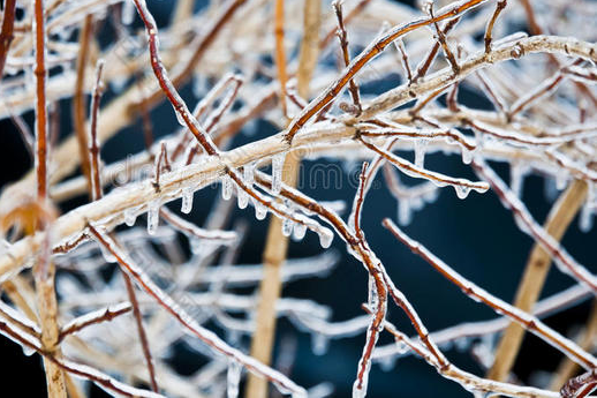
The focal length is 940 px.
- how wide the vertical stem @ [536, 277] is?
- 1.1cm.
